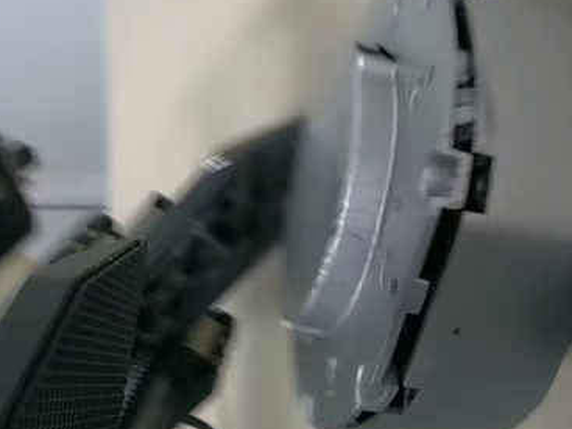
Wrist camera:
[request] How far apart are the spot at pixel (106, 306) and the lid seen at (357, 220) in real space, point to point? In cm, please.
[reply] 3.7 centimetres
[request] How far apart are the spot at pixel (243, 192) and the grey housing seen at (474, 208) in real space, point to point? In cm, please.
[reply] 9.2 centimetres
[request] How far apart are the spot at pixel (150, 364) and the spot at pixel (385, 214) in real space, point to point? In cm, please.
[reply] 10.6 centimetres
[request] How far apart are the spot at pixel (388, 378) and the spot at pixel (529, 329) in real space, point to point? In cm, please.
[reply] 2.1 centimetres
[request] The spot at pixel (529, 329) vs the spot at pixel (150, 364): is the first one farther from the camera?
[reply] No
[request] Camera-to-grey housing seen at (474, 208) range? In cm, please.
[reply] 7.9 centimetres
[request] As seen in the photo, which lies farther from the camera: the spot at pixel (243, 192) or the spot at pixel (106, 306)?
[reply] The spot at pixel (243, 192)
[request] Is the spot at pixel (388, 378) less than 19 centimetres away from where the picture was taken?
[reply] Yes
